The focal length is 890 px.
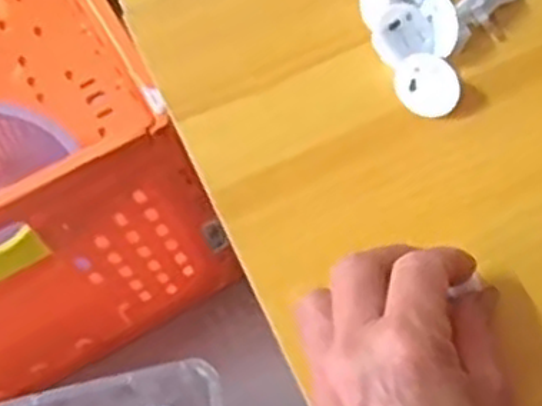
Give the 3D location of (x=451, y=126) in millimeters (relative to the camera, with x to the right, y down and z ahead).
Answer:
(92, -39, 446)

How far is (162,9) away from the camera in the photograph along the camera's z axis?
505 mm

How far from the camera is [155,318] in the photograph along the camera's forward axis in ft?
3.193

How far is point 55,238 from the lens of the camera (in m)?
0.784

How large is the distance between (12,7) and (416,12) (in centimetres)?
86.3

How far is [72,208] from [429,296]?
0.490m

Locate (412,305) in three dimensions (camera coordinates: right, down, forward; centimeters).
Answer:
(5.3, 3.8, 32.7)

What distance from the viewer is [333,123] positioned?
0.453 meters

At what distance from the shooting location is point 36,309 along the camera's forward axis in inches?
33.42

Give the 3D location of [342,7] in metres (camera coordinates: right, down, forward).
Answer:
(0.043, -0.112, 0.518)

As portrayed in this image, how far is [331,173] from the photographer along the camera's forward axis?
445 millimetres

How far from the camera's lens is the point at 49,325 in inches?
34.75

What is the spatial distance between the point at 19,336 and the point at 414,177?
0.540m

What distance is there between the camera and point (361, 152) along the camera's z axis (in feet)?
1.470

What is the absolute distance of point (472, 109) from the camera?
452 mm
